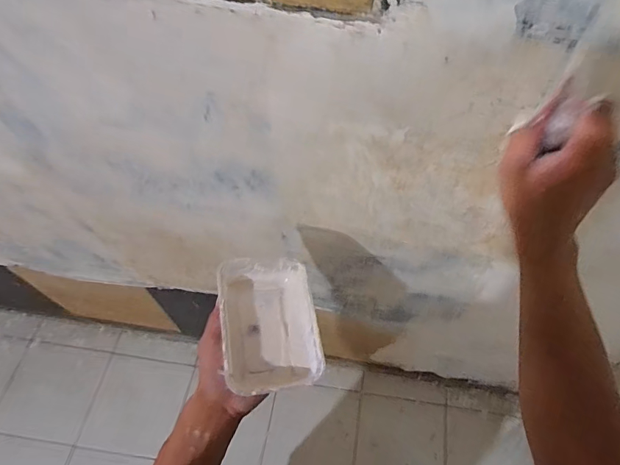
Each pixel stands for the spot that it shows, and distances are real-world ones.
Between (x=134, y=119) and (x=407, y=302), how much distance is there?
0.659 m

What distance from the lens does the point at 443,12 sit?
36.7cm

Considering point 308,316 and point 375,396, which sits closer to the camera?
point 308,316

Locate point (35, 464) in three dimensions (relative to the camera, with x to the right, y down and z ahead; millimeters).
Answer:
(-830, 706, 1327)

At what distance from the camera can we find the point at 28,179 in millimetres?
753

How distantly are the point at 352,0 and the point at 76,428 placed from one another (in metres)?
1.513

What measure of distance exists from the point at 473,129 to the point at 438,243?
26.9cm

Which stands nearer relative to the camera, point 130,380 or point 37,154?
point 37,154

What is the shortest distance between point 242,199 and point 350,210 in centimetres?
17.9

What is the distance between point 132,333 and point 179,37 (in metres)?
1.277

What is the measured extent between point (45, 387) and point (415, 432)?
1.232 meters

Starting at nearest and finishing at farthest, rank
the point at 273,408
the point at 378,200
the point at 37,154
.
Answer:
the point at 378,200 → the point at 37,154 → the point at 273,408

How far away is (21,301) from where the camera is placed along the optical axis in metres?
1.521

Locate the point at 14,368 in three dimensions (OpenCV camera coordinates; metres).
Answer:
(-0.974, 0.452, 1.451)

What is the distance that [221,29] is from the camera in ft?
1.411

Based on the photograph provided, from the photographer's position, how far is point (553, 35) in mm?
362

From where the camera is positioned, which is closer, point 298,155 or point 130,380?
point 298,155

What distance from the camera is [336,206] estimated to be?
65.5 centimetres

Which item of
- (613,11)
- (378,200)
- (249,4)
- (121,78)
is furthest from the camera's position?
(378,200)

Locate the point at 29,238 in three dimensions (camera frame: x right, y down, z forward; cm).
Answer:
(-61.2, 1.2, 96.0)

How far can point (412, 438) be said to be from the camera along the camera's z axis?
1377 millimetres

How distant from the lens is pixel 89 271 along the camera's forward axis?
1044 millimetres

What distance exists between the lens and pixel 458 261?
0.743 meters
